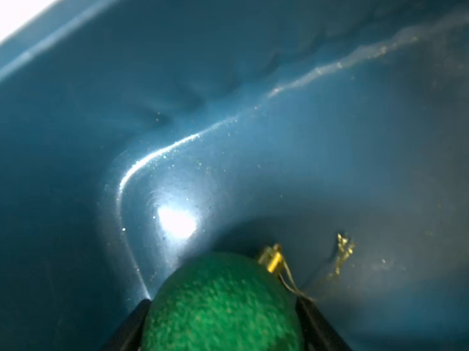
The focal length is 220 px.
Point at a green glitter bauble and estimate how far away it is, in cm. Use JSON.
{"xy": [222, 335], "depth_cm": 6.9}
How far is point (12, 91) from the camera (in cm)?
5.6
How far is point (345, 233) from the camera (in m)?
0.103
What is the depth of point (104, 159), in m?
0.100
